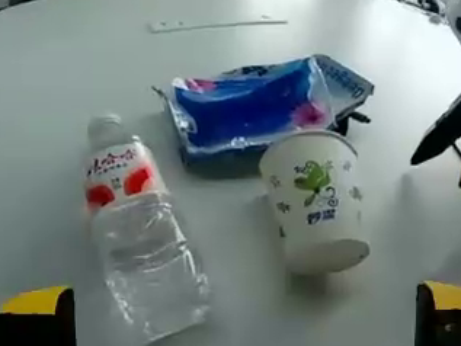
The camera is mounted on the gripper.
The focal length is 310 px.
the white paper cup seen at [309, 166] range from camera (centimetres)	19.0
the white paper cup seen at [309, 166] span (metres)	0.093
